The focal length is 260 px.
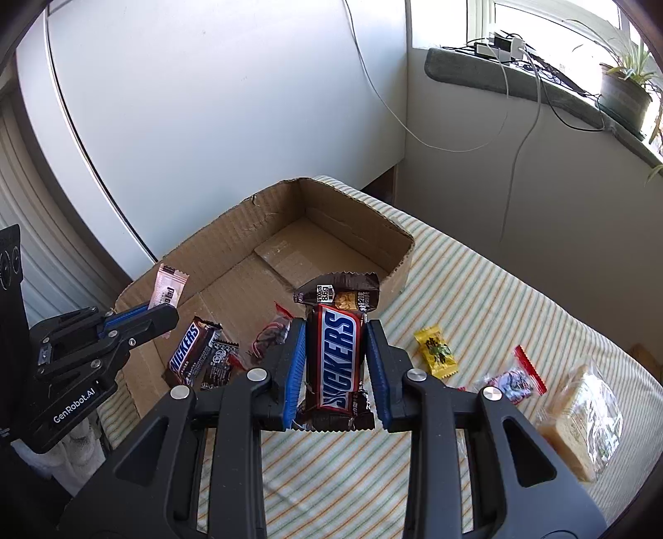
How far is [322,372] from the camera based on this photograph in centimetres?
10.3

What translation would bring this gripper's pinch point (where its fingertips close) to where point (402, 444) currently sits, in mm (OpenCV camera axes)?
(53, 104, 26)

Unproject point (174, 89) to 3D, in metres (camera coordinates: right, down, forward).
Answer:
(-0.173, -0.188, 0.190)

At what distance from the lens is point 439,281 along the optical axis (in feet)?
0.805

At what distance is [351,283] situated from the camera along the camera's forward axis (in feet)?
0.400

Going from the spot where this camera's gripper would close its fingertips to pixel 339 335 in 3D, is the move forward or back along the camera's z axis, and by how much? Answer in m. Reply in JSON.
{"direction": "back", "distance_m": 0.021}

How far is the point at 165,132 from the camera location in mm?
212

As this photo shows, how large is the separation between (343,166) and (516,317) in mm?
407

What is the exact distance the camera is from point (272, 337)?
0.604ft

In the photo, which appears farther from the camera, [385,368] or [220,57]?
[220,57]

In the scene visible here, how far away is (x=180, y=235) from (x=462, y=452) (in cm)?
38.8

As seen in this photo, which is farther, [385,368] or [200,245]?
[200,245]

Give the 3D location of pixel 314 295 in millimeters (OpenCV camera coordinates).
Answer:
(-9, 16, 118)

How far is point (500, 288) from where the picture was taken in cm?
23.0

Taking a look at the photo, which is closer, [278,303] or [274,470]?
[274,470]

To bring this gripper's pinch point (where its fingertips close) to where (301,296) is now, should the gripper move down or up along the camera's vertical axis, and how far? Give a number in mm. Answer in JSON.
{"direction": "up", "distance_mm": 21}

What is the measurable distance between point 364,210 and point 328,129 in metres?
0.247

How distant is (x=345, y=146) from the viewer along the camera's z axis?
0.455 metres

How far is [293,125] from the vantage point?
345mm

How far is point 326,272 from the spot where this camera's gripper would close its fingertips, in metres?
0.137

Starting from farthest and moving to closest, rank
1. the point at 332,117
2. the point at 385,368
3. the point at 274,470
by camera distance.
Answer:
the point at 332,117, the point at 274,470, the point at 385,368

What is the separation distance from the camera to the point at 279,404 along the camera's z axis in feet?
0.224

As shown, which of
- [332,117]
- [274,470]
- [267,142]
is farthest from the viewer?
[332,117]

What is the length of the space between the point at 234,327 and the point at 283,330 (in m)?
0.072

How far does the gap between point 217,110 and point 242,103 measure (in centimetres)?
3.6

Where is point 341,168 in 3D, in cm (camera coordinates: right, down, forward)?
(1.7, -18.6, 48.5)

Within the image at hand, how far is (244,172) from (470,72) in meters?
0.485
